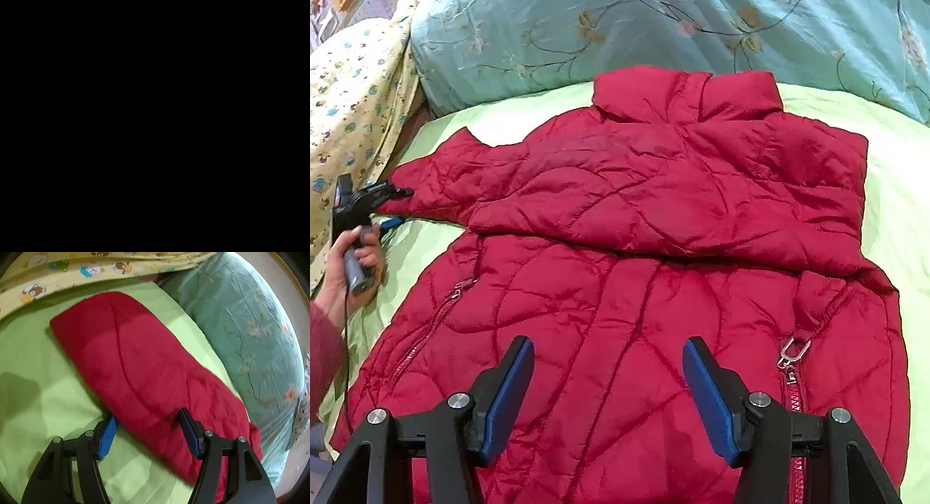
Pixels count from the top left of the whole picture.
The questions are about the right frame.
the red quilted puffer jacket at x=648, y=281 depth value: 23.9cm
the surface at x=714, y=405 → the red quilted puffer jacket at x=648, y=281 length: 16.3cm
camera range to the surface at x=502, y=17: 41.2cm
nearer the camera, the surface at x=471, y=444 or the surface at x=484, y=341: The surface at x=471, y=444
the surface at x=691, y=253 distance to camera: 23.6cm
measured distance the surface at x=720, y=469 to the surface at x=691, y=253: 16.1cm
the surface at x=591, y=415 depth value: 17.8cm
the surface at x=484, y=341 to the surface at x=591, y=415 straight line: 11.6cm
